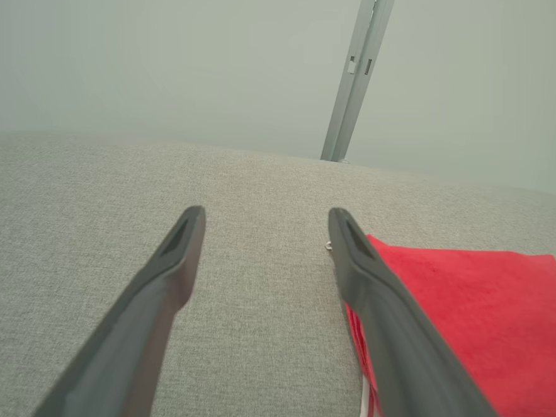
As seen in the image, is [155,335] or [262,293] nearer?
[155,335]

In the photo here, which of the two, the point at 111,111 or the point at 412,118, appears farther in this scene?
the point at 412,118

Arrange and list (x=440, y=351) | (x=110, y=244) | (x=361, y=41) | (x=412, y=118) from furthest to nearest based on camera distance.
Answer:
1. (x=412, y=118)
2. (x=361, y=41)
3. (x=110, y=244)
4. (x=440, y=351)

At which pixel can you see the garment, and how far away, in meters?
(497,323), 0.223 meters

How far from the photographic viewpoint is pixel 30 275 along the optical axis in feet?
0.70

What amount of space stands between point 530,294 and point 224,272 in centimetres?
23.6

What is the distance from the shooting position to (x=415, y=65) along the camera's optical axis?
74.6 cm

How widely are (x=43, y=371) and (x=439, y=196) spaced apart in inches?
18.83

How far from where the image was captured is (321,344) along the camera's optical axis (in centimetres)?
21.8

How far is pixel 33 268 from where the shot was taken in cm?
22.0

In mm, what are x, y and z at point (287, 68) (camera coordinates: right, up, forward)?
(22, 330, 714)

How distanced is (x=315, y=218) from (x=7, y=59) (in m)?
0.80

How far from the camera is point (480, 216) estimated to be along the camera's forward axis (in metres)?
0.42

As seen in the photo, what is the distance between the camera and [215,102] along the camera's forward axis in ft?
2.41

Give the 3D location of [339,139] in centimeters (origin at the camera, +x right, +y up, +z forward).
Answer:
(16.4, 18.6, 83.1)

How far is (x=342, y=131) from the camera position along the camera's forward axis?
0.82 metres

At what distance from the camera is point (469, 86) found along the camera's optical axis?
0.79 m

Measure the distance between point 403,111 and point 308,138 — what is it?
254 millimetres
